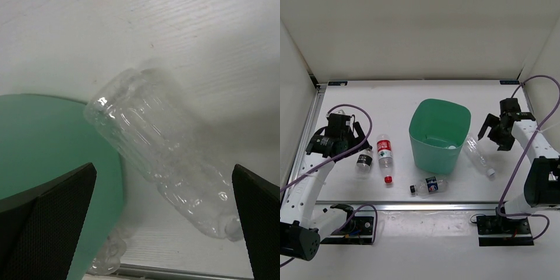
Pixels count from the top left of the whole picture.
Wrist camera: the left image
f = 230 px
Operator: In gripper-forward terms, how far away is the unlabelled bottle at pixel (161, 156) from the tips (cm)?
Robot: Projected onto the approach axis, the distance from the fingertips to the unlabelled bottle at pixel (161, 156) comes to 7.1 cm.
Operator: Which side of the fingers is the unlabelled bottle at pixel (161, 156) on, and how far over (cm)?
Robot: The arm's lateral step to align the jaws with the unlabelled bottle at pixel (161, 156) is 0.7 cm left.
